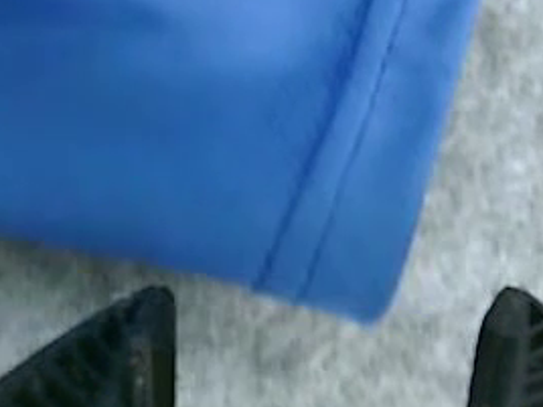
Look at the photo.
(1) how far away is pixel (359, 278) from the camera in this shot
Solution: The z-distance from the camera to pixel (359, 278) is 133 millimetres.
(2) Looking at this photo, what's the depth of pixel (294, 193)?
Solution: Pixel (294, 193) lies at roughly 132 millimetres from the camera.
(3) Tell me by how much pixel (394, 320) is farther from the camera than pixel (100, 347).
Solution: With pixel (100, 347) set to zero depth, pixel (394, 320) sits at 36 millimetres.
